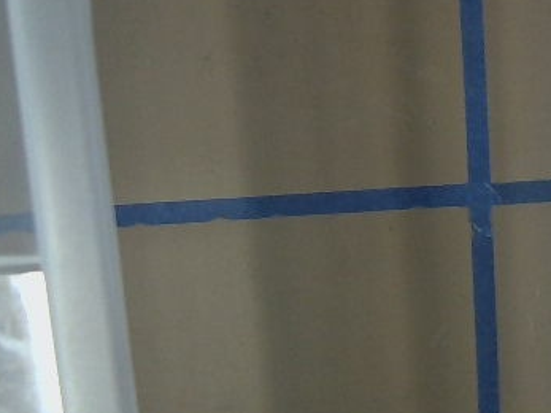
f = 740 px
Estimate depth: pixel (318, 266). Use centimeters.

About 33.0 cm.

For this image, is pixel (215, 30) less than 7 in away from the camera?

Nope.

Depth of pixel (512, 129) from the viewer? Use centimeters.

About 31.1 cm.

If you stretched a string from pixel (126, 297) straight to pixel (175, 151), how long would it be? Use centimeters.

About 7.0 cm.

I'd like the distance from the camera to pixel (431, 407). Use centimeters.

About 33.6 cm.

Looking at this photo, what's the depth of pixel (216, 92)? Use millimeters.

About 322 mm.

